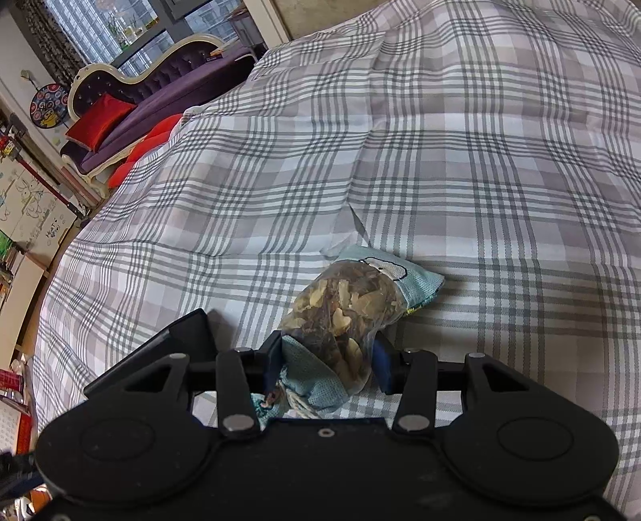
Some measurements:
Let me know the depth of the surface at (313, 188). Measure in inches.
11.5 in.

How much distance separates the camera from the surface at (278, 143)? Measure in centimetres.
36.1 cm.

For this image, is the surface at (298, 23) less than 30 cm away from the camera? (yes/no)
No.

